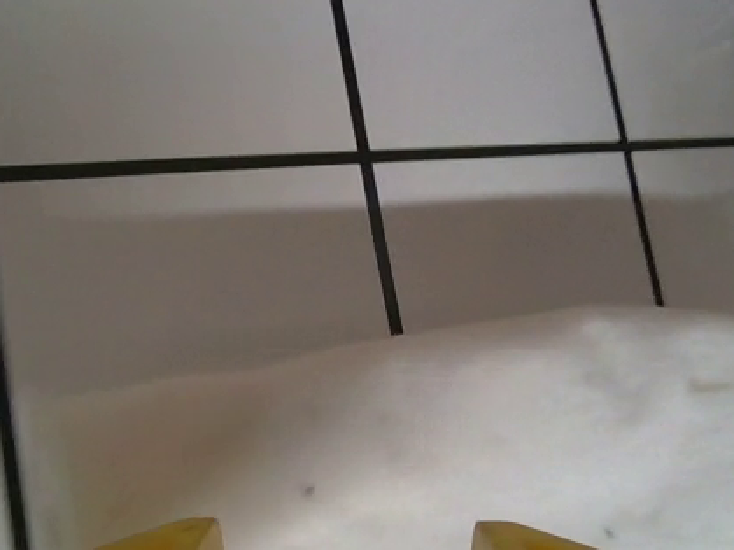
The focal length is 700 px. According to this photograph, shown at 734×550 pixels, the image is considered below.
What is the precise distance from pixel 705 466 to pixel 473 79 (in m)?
0.128

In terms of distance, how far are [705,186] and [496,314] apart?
4.14 inches

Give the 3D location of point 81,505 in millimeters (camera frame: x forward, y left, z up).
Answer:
(150, 64, -52)

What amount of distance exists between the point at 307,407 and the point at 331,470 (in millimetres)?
13

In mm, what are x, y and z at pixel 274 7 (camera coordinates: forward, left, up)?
(194, 26, 74)

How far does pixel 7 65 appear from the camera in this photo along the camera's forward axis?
162 millimetres

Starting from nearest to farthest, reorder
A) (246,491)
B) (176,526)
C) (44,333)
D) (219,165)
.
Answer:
(176,526) < (246,491) < (44,333) < (219,165)

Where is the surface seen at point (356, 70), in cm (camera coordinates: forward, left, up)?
(20.2, 0.3, 5.9)

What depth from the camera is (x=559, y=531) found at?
0.496ft

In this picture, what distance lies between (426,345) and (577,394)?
37 mm

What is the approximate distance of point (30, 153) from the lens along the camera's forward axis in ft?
0.525

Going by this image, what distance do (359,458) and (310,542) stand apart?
1.8 cm

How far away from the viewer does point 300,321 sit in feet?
0.592

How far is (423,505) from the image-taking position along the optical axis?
136 millimetres

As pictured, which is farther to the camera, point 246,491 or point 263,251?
point 263,251

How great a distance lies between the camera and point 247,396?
0.557 feet

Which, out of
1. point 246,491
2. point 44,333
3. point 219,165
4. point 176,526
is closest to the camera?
point 176,526

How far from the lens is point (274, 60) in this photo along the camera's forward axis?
0.627 feet

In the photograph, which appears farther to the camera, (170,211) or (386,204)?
(386,204)

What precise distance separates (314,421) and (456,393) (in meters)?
0.031

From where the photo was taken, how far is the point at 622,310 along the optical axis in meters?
0.167

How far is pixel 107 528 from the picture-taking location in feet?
0.499

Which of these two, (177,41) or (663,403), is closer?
(663,403)
